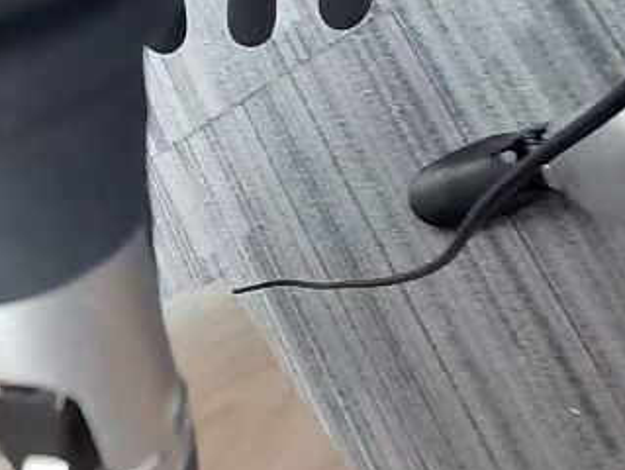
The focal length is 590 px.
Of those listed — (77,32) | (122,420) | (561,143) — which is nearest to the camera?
(77,32)

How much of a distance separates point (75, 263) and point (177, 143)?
66.0 centimetres

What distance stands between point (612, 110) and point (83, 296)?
0.176 m

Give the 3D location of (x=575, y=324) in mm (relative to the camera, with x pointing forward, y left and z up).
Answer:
(606, -228, -77)

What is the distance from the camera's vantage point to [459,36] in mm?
601

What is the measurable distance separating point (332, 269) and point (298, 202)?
79mm

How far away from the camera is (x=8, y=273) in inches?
2.19

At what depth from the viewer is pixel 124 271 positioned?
64 millimetres

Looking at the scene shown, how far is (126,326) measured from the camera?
0.220ft

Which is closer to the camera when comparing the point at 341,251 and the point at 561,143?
the point at 561,143

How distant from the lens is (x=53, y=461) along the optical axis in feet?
0.223

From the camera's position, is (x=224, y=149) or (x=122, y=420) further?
(x=224, y=149)

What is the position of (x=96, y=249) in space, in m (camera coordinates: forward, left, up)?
(0.060, 0.023, -0.002)

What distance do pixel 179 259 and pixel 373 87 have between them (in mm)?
298

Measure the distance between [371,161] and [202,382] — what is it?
0.284 meters

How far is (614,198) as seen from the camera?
0.399 meters

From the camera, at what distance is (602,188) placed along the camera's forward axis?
16.03 inches

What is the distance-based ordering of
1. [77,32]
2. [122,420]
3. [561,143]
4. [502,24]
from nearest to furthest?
[77,32], [122,420], [561,143], [502,24]

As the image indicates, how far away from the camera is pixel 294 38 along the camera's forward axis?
64.0 centimetres

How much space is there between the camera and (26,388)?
0.206 ft

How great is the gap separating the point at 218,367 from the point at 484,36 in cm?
39.9

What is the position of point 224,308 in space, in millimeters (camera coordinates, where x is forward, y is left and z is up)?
(607, 91, -75)

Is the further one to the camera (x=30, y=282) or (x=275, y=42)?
(x=275, y=42)
